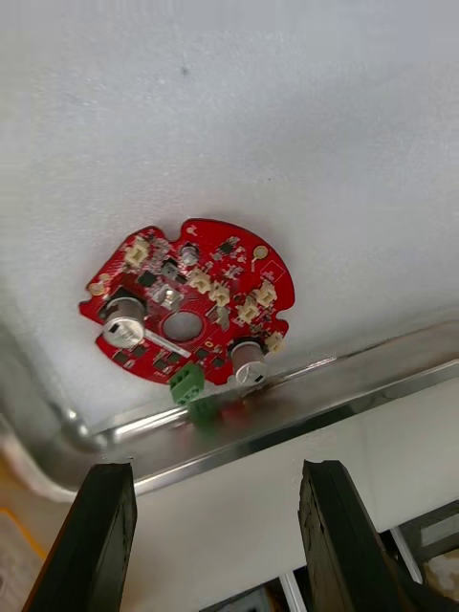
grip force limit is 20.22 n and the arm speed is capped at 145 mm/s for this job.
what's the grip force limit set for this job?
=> the grip force limit is 20.22 n.
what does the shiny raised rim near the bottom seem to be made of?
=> it seems to be made of metal.
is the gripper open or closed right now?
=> the gripper is open.
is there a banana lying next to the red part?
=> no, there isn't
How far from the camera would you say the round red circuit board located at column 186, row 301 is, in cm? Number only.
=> 16.3
